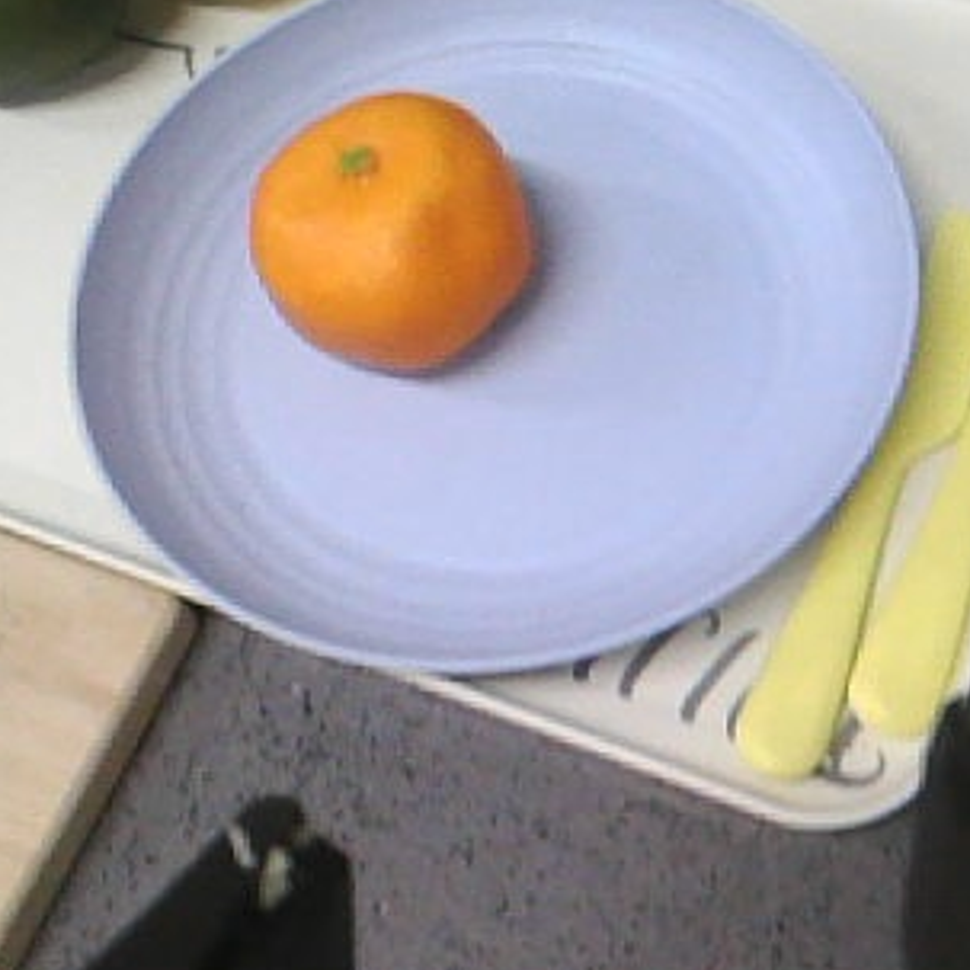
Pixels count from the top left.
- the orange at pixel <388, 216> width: 0.071 metres
